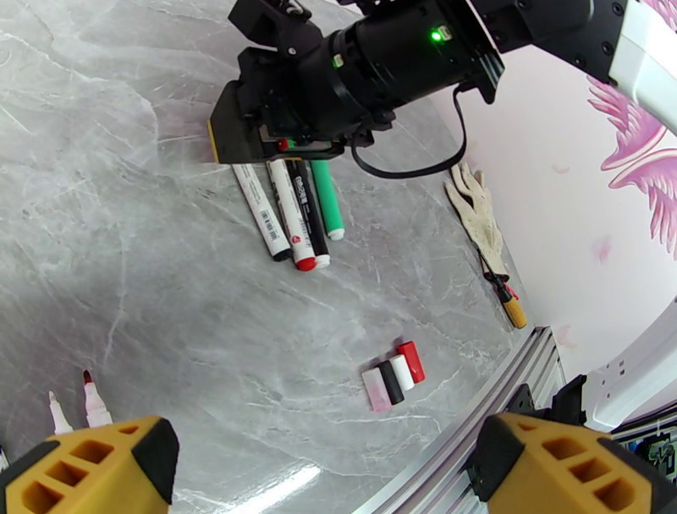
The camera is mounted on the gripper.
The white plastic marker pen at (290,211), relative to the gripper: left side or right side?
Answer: left
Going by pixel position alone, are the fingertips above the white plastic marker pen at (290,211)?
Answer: no
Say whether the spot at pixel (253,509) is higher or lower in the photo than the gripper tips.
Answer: lower
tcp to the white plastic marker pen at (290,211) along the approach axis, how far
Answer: 8.4 in
